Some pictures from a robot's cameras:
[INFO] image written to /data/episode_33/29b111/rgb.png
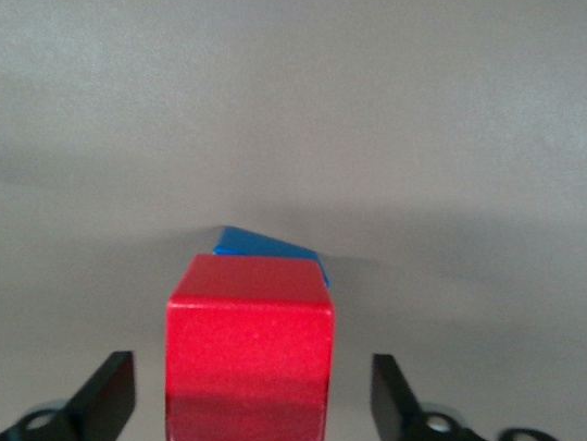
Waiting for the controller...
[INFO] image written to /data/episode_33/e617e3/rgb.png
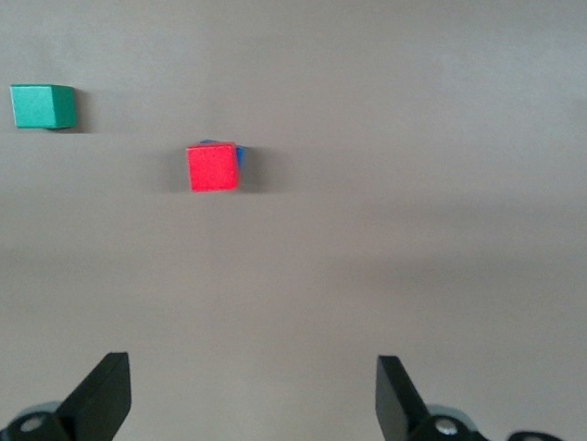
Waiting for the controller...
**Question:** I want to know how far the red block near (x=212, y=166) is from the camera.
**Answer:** 46 cm

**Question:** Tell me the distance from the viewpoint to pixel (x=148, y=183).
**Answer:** 55 cm

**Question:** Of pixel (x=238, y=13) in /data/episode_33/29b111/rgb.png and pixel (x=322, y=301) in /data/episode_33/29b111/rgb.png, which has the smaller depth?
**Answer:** Pixel (x=322, y=301) in /data/episode_33/29b111/rgb.png

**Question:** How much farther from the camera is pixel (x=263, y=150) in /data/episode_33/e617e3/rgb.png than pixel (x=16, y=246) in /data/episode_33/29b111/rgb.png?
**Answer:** 34 cm

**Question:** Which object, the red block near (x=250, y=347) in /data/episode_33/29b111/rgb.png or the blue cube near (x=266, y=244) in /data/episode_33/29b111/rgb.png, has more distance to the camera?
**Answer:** The blue cube

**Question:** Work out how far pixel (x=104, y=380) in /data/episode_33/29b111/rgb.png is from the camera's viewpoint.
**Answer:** 13 cm

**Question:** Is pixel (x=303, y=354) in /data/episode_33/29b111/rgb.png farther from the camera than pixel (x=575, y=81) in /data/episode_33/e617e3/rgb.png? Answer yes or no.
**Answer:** No

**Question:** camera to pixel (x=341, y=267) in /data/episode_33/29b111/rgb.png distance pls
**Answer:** 22 cm

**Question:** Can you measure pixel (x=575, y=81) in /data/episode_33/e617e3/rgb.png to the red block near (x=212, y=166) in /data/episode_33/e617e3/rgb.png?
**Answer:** 47 cm

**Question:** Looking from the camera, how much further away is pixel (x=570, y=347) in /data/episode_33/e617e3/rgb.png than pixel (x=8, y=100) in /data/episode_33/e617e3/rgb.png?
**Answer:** 10 cm

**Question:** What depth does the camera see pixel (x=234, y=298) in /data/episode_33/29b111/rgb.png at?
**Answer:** 13 cm

